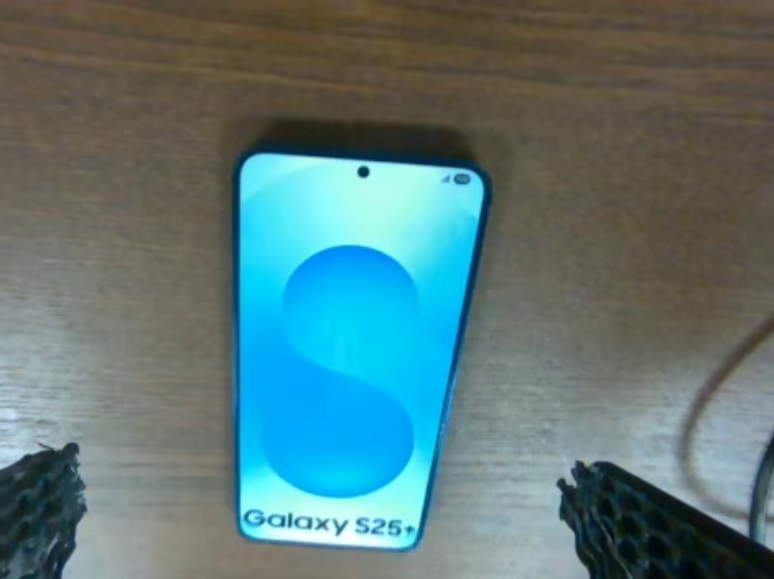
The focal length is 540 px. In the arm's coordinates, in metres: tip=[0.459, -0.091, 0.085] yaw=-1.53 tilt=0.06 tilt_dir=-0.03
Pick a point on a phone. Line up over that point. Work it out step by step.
Phone: at (358, 236)
Where the gripper would land: (332, 299)
Error right in the picture: about 0.008 m
Error up in the picture: about 0.022 m
Picture right, in the arm's axes = (cos(yaw), sin(yaw)) = (cos(-1.53), sin(-1.53)) = (0.041, -0.999)
Picture up, in the arm's axes = (-sin(yaw), cos(yaw)) = (0.999, 0.041)
Move = error right * picture right + error up * picture up = 0.008 * (0.041, -0.999) + 0.022 * (0.999, 0.041) = (0.022, -0.007) m
Goal = tip + move = (0.459, -0.091) + (0.022, -0.007) = (0.481, -0.098) m
Distance to move = sqrt(0.022^2 + (-0.007)^2) = 0.023 m
Lined up before the move (within 0.02 m)? 0.023 >= 0.02, so no
